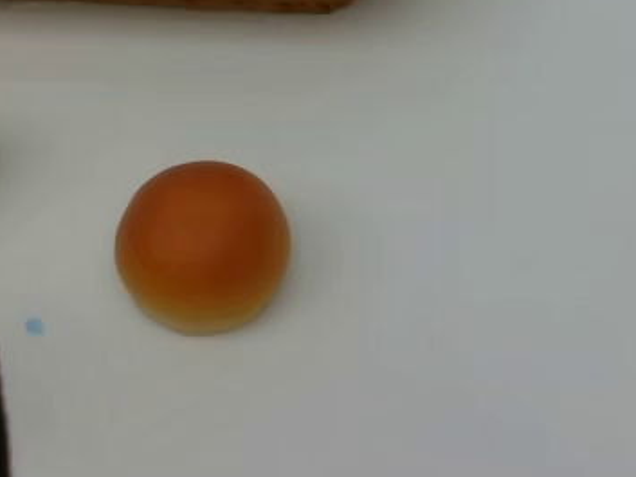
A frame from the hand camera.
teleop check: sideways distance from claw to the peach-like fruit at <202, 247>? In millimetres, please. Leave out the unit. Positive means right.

-58

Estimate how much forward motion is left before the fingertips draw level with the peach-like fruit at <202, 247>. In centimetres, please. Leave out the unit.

24.0

